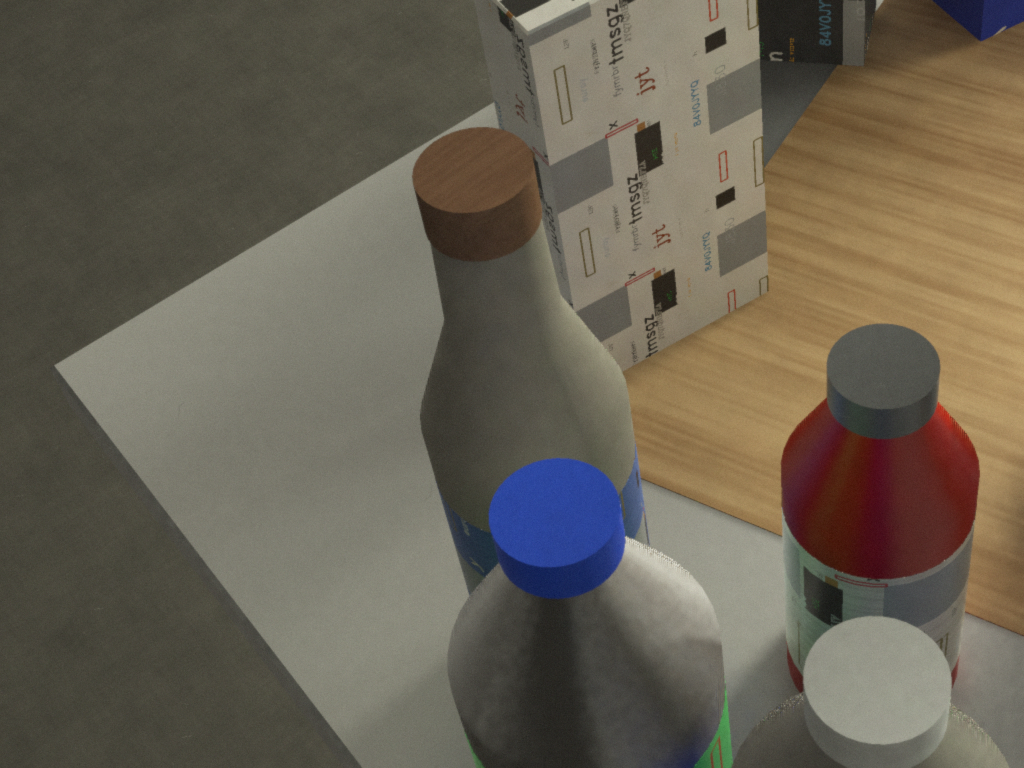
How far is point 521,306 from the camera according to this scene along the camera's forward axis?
1.452ft

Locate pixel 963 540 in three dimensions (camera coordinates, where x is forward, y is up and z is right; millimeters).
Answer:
(500, -45, 130)

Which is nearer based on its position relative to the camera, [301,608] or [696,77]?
[696,77]

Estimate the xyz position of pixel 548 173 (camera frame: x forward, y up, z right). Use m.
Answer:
(0.585, 0.071, 0.012)

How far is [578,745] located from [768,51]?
44.0cm

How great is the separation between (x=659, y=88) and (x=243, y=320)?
0.740 ft

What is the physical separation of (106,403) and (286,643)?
14.6 centimetres

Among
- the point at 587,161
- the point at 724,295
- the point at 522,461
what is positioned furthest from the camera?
the point at 724,295

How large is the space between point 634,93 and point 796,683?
0.668 ft

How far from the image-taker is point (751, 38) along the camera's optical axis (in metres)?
0.591

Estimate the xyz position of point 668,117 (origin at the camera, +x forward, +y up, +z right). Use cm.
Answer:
(59.5, 9.1, 5.4)

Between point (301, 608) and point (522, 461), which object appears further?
point (301, 608)

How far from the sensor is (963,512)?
19.21 inches

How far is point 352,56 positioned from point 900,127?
120.0 centimetres

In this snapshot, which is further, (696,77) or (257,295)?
(257,295)

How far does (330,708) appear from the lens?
0.600 metres

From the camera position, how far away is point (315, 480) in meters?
0.664

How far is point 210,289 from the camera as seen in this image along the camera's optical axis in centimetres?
73.7

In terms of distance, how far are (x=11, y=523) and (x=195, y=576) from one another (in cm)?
18.9

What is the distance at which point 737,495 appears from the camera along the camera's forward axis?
0.632 m

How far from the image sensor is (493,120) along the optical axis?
780 mm

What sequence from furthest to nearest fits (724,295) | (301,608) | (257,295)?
(257,295)
(724,295)
(301,608)

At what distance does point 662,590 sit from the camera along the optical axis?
41.9 centimetres
